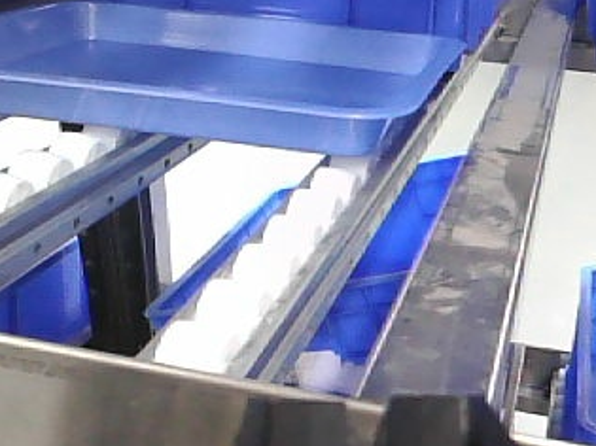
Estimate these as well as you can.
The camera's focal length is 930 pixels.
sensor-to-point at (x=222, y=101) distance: 49.0 centimetres
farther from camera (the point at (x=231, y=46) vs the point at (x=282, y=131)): the point at (x=231, y=46)
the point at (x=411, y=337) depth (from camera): 29.2 centimetres
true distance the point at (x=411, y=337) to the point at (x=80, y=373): 10.0 centimetres
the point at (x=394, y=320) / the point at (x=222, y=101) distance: 22.2 centimetres
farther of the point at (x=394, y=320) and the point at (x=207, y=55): the point at (x=207, y=55)
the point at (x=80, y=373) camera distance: 27.3 centimetres
